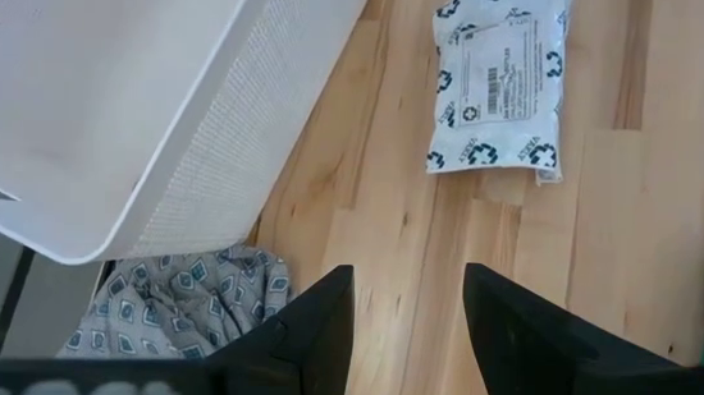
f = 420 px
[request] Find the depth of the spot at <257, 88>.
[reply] 31.2 cm
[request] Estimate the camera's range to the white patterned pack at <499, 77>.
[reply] 35.1 cm
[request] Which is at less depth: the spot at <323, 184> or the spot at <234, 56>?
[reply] the spot at <234, 56>
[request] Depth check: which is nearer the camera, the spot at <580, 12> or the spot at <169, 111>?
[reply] the spot at <580, 12>
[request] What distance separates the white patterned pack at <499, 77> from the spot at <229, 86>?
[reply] 22.1 cm
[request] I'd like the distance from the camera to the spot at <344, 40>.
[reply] 45.6 cm
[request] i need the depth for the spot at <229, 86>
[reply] 27.3 cm
